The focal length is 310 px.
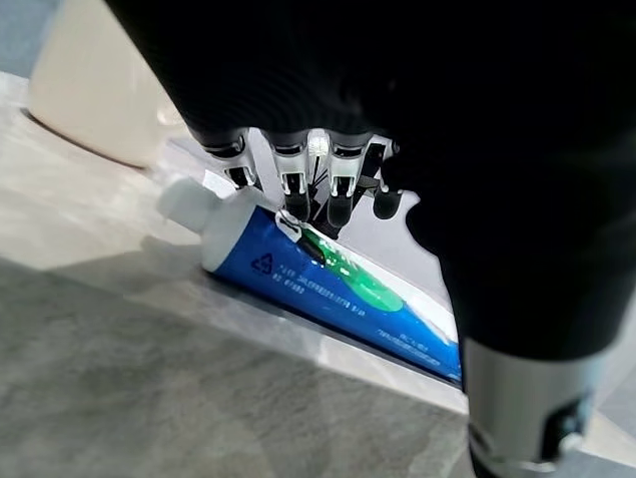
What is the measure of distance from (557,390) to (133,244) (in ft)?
0.56

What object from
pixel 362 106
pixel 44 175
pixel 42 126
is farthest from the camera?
pixel 42 126

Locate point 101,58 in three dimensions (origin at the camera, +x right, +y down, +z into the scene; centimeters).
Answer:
(-12.9, -10.7, 19.5)

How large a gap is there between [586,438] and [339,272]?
40.7 cm

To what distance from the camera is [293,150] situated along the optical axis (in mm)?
139

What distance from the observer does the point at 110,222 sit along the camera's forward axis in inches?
6.26

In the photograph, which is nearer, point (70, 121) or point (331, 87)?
point (331, 87)

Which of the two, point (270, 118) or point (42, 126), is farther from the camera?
point (42, 126)

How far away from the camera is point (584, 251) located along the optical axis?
4.8 centimetres

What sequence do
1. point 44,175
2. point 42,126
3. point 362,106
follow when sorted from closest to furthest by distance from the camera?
point 362,106, point 44,175, point 42,126

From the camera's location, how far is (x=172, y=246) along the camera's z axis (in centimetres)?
17.3

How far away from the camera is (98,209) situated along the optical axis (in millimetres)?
162

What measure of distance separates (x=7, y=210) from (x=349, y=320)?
6.40 inches

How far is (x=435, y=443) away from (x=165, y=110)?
1.032 feet

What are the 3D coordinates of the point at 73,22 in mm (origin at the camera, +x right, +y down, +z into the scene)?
(-146, -130, 195)

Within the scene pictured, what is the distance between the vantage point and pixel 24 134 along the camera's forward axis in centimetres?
17.9

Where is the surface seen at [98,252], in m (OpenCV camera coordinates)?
(-0.094, 0.006, 0.136)

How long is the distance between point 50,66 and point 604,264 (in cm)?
27.8

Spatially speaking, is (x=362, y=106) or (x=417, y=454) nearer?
(x=362, y=106)

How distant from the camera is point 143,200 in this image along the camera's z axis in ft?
0.66

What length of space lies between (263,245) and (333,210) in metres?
0.05

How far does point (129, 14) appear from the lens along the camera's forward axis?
2.44 inches

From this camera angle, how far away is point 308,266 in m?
0.17
